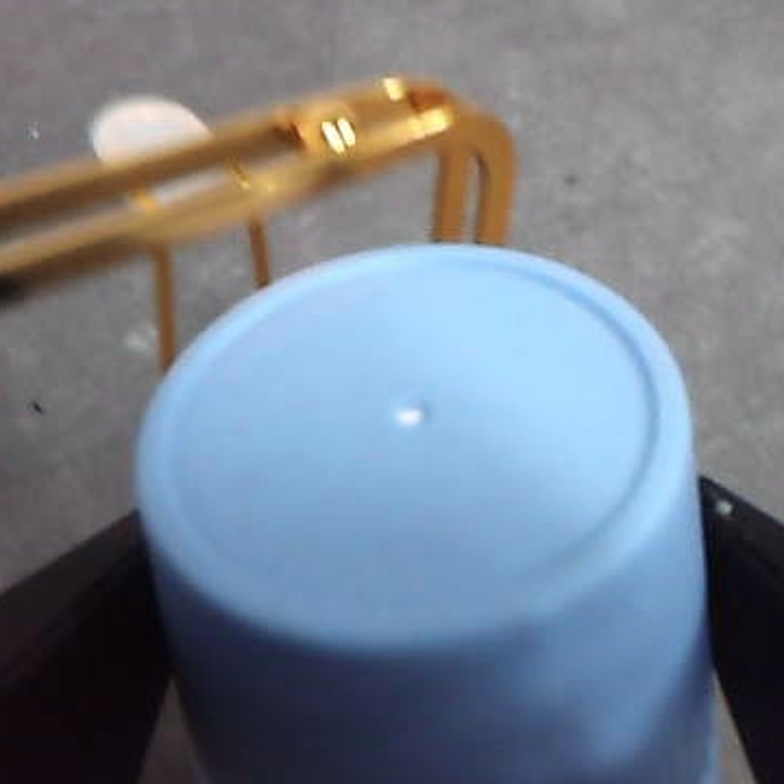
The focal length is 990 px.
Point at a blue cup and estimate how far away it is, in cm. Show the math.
Position in the image: (421, 515)
Opposite edges: (153, 564), (699, 531)
Size in the image = √((699 - 153)² + (564 - 531)²) = 547 px
Physical size ≈ 5.2 cm
Distance from the camera = focal length · physical size / size in the image = 990 · 5.2 / 547 = 9.4 cm
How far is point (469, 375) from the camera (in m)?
0.099
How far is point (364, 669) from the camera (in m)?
0.082
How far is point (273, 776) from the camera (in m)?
0.093
